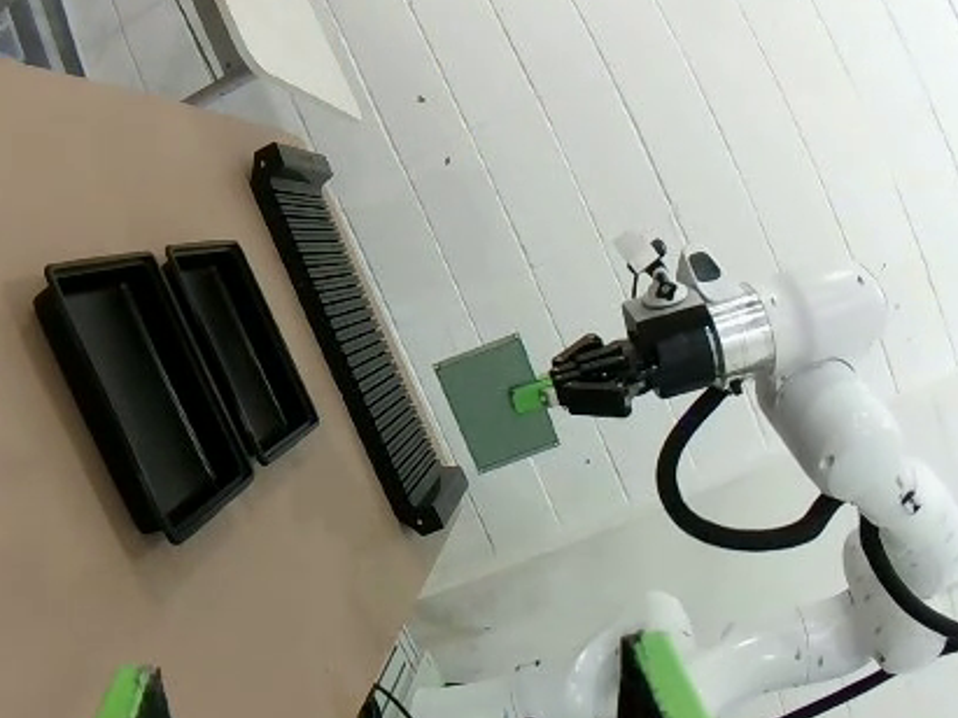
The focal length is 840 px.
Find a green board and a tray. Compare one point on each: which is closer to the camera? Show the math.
Green board: pixel (481, 376), depth ≈ 71.7 cm
Tray: pixel (145, 392), depth ≈ 57.3 cm
Depths: 57.3 < 71.7
Answer: tray
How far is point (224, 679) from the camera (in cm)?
53.3
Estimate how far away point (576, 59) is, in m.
1.93
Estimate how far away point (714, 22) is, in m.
1.81
